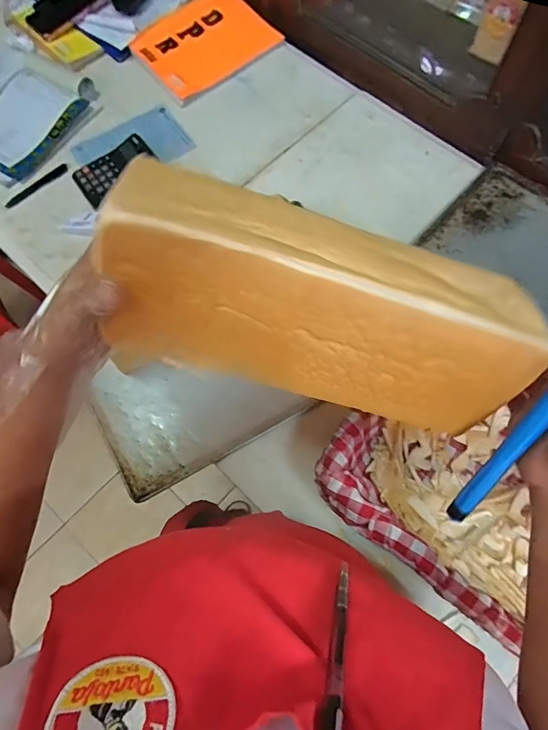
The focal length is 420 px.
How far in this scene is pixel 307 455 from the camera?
58.8 centimetres

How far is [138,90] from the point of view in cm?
84.1

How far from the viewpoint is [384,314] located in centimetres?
29.3

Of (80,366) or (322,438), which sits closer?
(80,366)

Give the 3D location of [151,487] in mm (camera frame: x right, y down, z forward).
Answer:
(-166, 168, 549)

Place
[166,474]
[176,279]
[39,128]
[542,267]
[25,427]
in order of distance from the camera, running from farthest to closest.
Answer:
[39,128] > [542,267] > [166,474] > [25,427] > [176,279]

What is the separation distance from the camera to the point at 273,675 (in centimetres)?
18.9

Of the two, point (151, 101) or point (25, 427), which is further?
point (151, 101)

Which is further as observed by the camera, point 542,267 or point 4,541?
point 542,267

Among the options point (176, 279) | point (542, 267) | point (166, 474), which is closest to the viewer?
point (176, 279)

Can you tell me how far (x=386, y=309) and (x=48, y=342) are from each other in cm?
24.3

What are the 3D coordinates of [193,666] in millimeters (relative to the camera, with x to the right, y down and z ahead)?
(-38, 141, 182)

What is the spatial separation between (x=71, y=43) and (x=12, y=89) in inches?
6.59

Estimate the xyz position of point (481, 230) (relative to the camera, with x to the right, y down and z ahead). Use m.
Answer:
(0.340, -0.217, 0.722)

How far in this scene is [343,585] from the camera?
0.248 m

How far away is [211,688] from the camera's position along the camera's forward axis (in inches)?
6.97

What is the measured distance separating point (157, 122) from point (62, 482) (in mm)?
985

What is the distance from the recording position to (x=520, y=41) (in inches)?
24.88

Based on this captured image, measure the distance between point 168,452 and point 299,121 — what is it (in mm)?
647

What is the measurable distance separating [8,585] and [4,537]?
4.5 centimetres

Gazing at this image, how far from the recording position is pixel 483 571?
1.613 ft

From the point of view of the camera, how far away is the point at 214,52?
88.5cm

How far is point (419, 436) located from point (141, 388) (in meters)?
0.395
